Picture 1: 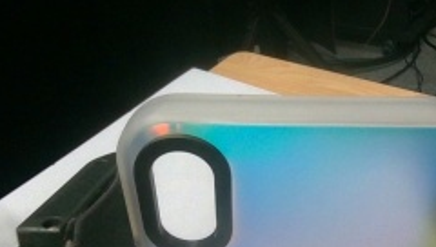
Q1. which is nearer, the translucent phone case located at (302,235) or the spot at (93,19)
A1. Measured from the camera, the closer of the translucent phone case located at (302,235) and the spot at (93,19) is the translucent phone case located at (302,235).

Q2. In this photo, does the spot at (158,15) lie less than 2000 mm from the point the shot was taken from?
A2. Yep

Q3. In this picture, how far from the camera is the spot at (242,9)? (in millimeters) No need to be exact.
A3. Relative to the camera, the spot at (242,9) sits at a depth of 1564 mm.

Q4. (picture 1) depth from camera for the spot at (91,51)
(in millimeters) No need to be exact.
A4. Relative to the camera, the spot at (91,51) sits at a depth of 1104 mm.

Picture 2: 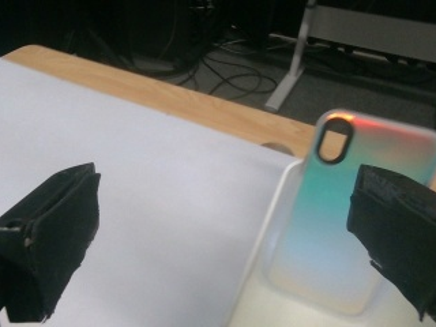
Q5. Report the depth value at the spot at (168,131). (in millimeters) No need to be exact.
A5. The z-distance from the camera to the spot at (168,131) is 379 mm.

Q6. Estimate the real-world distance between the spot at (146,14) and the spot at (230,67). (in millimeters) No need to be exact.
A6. The Euclidean distance from the spot at (146,14) to the spot at (230,67) measures 575 mm.

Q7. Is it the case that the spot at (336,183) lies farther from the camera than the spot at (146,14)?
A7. Nope

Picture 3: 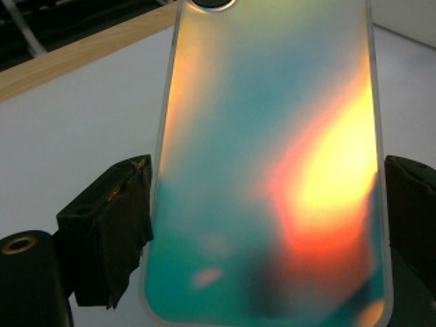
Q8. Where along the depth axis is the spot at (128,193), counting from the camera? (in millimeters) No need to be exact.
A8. The estimated depth of the spot at (128,193) from the camera is 78 mm.

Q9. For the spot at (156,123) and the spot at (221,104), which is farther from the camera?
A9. Of the spot at (156,123) and the spot at (221,104), the one sitting further away is the spot at (156,123).

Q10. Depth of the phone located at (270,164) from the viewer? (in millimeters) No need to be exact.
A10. In camera coordinates, the phone located at (270,164) has a depth of 84 mm.

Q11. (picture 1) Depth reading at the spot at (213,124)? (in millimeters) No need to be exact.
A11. The spot at (213,124) sits 68 mm from the camera.

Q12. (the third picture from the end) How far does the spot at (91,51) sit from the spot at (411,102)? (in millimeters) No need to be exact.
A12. The Euclidean distance from the spot at (411,102) to the spot at (91,51) measures 1115 mm.

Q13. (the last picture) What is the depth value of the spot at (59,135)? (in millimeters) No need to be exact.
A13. Relative to the camera, the spot at (59,135) sits at a depth of 271 mm.

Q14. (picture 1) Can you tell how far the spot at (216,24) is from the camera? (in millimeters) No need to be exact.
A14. The camera is separated from the spot at (216,24) by 1569 mm.

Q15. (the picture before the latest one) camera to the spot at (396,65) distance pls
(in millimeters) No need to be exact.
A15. The distance between the lens and the spot at (396,65) is 1874 mm.

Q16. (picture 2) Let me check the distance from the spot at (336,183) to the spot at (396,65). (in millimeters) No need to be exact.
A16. Taking depth into account, the spot at (336,183) and the spot at (396,65) are 2025 mm apart.

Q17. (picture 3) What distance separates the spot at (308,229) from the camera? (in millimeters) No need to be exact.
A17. The photo places the spot at (308,229) at a depth of 81 mm.

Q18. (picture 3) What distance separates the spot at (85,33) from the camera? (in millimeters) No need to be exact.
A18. Looking through the camera, the spot at (85,33) is about 1648 mm away.

